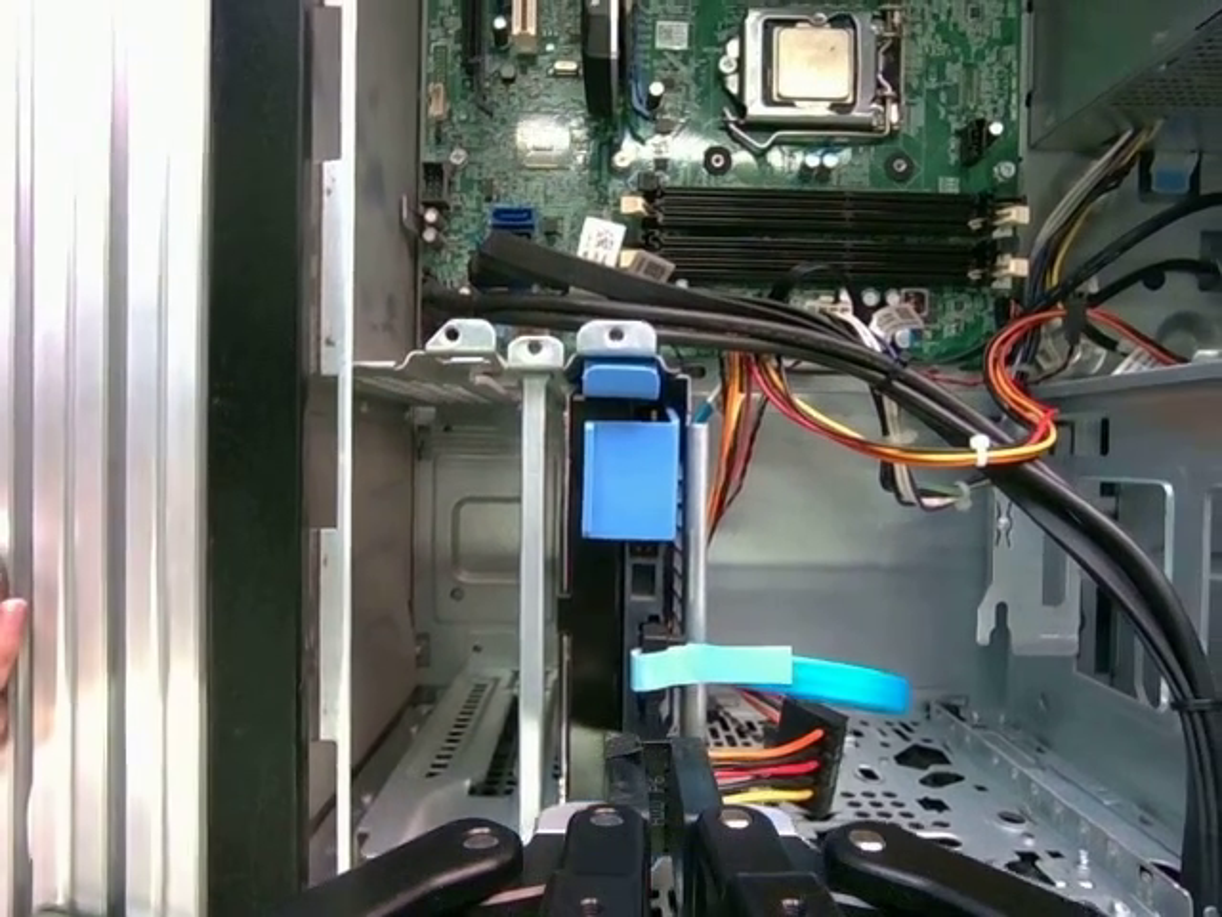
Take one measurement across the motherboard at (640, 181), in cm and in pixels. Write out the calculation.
Actual size ≈ 24.3 cm
Endpoints: (424, 181), (1020, 181)
Size in the image = 1020 − 424 = 596 px
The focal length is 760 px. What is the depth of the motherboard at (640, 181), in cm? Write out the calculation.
Depth = focal length × actual size ÷ size in the image = 760 × 24.3 ÷ 596 = 31.0 cm
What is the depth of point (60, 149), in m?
0.319
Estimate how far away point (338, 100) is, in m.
0.155
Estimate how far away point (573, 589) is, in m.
0.172
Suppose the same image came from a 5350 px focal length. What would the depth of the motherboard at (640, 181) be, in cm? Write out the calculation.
Depth = focal length × actual size ÷ size in the image = 5350 × 24.3 ÷ 596 = 218.1 cm
